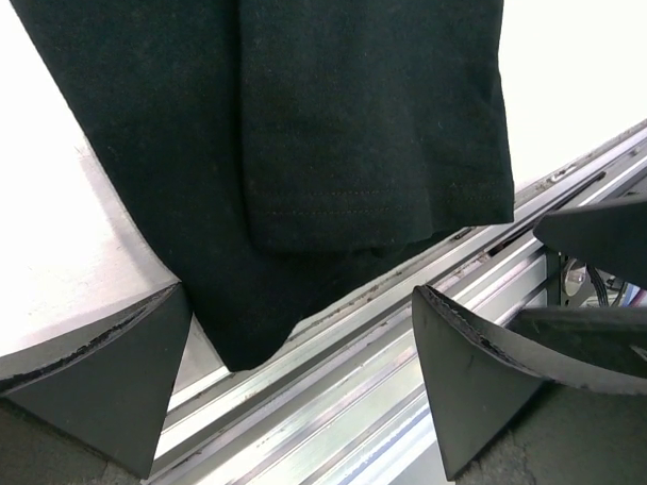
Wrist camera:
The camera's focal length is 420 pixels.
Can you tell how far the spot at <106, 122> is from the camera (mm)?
125mm
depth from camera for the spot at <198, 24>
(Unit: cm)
13.4cm
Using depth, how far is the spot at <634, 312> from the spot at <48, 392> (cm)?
15.2cm
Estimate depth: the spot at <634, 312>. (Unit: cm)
12.6cm
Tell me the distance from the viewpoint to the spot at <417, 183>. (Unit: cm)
17.5cm
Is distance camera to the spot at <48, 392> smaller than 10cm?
yes
